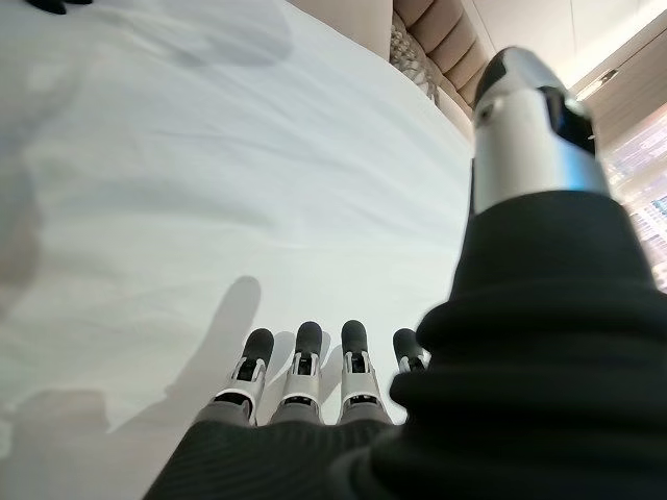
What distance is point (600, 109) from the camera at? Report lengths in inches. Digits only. 90.1
